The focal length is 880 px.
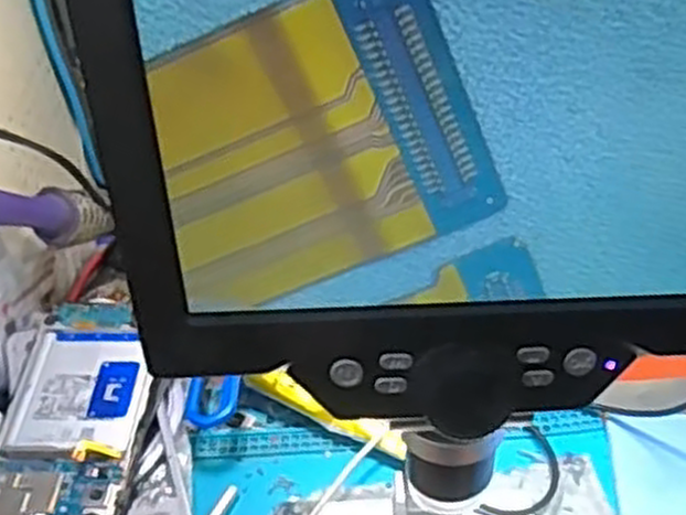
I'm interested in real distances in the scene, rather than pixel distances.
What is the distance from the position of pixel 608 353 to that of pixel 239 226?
0.371 ft

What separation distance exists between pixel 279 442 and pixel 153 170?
31.7cm

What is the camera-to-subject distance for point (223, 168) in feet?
0.758

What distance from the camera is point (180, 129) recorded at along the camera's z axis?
0.227 meters

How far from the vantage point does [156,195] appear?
234 mm

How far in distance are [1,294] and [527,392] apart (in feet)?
1.200

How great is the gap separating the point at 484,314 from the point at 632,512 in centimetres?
27.4

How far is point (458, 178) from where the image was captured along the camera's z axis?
0.231 m

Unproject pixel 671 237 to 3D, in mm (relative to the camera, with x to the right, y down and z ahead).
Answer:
(91, -6, 237)

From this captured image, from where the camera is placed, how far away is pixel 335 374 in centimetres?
25.8

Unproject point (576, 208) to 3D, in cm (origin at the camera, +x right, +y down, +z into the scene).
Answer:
(6.3, -1.3, 23.3)

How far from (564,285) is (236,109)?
0.099 metres

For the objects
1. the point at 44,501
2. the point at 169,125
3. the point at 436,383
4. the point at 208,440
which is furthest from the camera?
the point at 208,440

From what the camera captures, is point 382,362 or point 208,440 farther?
point 208,440

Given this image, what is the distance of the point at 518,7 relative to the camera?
0.695 feet

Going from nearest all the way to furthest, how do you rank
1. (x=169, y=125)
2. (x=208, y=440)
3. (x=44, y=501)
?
(x=169, y=125), (x=44, y=501), (x=208, y=440)

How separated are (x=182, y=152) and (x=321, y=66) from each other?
0.041 meters

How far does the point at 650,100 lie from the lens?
22.0 centimetres

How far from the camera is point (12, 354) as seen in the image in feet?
1.684

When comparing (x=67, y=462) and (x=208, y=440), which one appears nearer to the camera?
(x=67, y=462)

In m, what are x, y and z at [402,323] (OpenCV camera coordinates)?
(0.017, 0.019, 0.249)

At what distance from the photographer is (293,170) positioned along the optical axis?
9.08 inches

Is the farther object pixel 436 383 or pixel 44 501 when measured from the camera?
pixel 44 501
